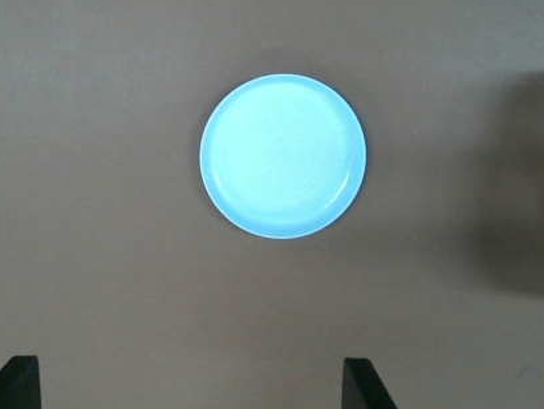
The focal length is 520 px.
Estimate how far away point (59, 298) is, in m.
0.645
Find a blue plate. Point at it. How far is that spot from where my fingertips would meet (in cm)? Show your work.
Where the fingertips would meet: pixel (190, 387), depth ≈ 16.4 cm
Blue plate: pixel (281, 156), depth ≈ 59.3 cm
Ahead = object depth - fingertip depth = 59.3 - 16.4 = 42.9 cm
Right of the fingertips ≈ 7.8 cm
Down from the fingertips ≈ -10.5 cm
Straight-line distance = sqrt(ahead^2 + right^2 + down^2) = sqrt(42.9^2 + 7.8^2 + (-10.5)^2) = 44.8 cm
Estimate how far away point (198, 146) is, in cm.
60.2
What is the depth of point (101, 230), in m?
0.626
